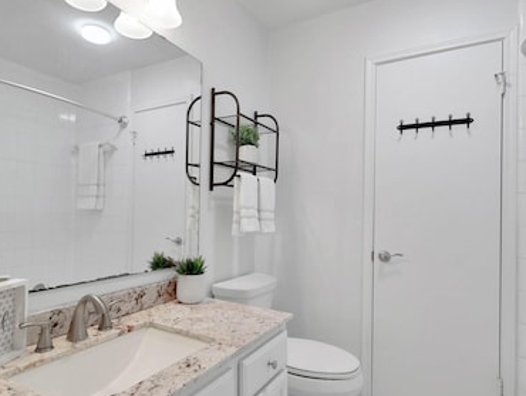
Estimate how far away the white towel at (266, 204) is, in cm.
193.6
